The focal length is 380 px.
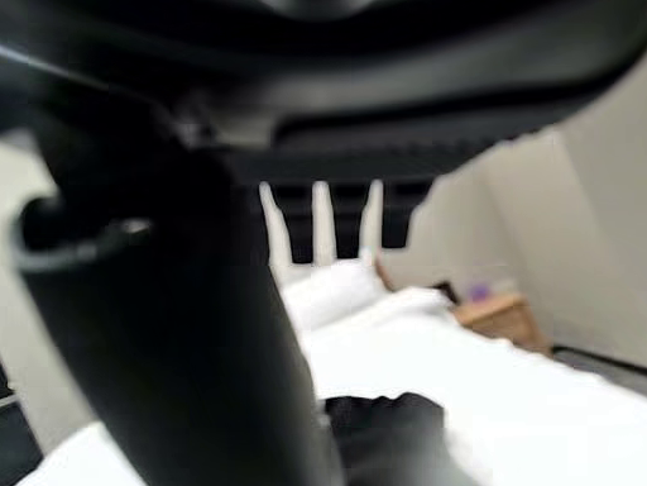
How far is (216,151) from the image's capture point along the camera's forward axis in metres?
0.064

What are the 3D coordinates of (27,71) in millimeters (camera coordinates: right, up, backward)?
(-34, 20, -48)

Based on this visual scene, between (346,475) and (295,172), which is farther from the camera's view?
(346,475)

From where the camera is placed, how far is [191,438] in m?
0.062

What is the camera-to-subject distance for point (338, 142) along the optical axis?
2.53 inches

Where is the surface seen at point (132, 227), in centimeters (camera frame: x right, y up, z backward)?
(-2.5, 0.2, -5.3)

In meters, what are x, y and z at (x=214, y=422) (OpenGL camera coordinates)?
(-0.018, -0.029, -0.063)

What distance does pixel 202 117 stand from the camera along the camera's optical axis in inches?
2.19

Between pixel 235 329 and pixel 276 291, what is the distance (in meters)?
0.012

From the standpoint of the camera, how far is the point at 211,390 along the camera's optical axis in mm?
61

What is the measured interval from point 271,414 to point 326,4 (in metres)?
0.061

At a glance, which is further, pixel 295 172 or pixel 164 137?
pixel 295 172

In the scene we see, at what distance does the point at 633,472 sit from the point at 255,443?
0.304 meters

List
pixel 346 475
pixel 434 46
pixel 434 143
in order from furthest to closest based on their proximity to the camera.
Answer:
1. pixel 346 475
2. pixel 434 143
3. pixel 434 46

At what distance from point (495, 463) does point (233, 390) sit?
1.140ft

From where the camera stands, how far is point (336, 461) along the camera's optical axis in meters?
0.094

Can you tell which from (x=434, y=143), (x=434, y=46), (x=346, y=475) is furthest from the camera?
(x=346, y=475)

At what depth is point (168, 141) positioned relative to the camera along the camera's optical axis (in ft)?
0.180

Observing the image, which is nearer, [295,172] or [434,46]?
[434,46]

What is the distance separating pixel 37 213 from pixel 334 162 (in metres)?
0.046

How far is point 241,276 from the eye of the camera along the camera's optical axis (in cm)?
6.1

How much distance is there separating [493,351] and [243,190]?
2.040 feet

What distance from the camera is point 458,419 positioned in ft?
1.399
